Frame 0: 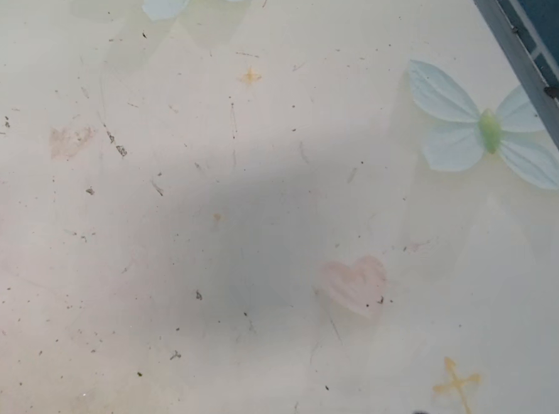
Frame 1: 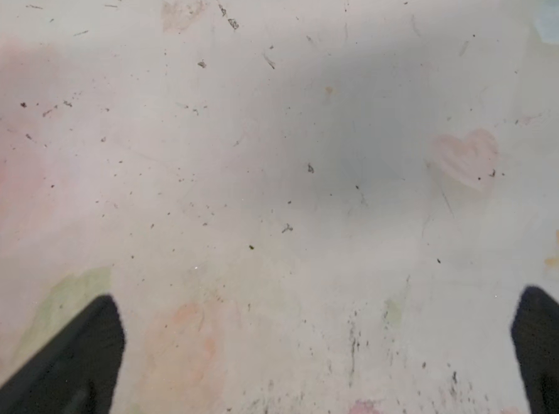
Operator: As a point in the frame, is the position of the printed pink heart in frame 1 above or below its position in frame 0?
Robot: above
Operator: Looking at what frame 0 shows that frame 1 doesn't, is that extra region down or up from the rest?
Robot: up
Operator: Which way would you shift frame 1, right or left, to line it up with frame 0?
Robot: left
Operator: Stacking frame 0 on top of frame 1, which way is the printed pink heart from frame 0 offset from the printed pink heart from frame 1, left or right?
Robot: left
